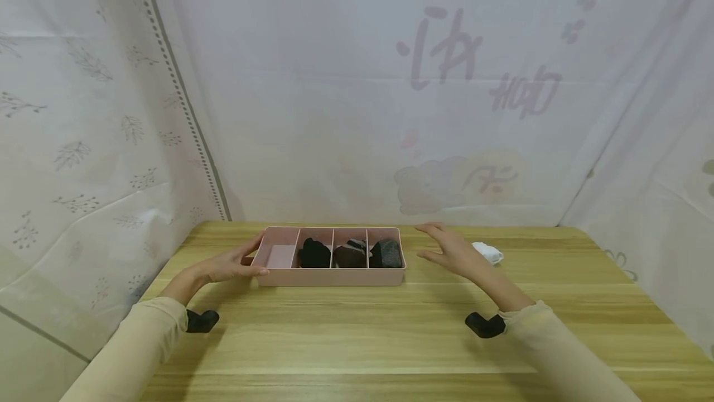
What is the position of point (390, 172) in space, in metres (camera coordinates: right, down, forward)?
(0.055, -0.066, 0.546)

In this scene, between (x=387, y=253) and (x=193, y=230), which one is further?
(x=193, y=230)

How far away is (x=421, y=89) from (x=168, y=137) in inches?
18.59

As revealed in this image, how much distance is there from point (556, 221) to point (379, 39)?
2.146 feet

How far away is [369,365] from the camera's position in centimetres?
40.8

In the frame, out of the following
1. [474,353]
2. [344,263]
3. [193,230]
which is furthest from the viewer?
[193,230]

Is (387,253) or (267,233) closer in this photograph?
(387,253)

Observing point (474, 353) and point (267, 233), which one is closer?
point (474, 353)

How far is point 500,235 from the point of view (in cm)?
67.7

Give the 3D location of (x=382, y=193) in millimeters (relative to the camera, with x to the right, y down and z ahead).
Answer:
(41, -18, 589)

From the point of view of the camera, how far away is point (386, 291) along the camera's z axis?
51.5 cm

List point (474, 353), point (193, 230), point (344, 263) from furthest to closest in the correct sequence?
1. point (193, 230)
2. point (344, 263)
3. point (474, 353)

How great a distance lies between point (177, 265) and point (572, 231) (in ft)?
3.08

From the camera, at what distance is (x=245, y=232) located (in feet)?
2.01

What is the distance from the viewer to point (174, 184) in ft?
1.71

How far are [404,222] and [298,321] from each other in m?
0.35

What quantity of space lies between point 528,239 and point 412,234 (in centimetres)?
29.5

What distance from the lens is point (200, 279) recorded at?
0.41 metres

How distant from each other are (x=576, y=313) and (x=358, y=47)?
651 mm

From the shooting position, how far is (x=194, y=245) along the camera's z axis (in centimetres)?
57.9

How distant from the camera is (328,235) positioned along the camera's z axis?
1.883 feet

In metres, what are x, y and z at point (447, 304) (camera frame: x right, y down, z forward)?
(0.159, 0.221, 0.501)

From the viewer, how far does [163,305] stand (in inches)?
13.25
